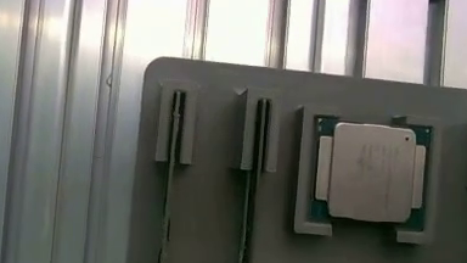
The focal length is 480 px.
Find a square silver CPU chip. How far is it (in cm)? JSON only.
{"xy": [371, 162], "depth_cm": 21.3}
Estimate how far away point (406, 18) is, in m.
0.236
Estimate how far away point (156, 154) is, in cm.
20.2
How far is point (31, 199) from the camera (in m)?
0.228
